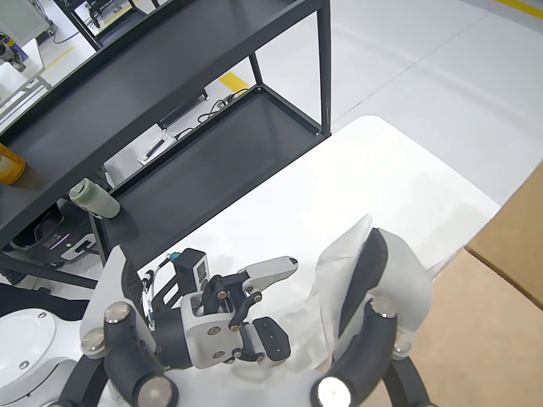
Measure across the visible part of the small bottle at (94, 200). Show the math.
Actual span ≈ 8.1 cm
Endpoints: (87, 211), (103, 188)
Span in the image = √((103 - 87)² + (211 - 188)²) = 28 px
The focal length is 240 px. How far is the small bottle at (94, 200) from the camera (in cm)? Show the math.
Depth = focal length · actual span / span in the image = 240 · 8.1 / 28 = 69.4 cm
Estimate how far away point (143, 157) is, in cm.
124.5
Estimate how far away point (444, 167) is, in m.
0.365
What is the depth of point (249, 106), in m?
0.836
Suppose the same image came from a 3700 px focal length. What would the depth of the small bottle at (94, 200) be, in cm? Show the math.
Depth = focal length · actual span / span in the image = 3700 · 8.1 / 28 = 1070.4 cm
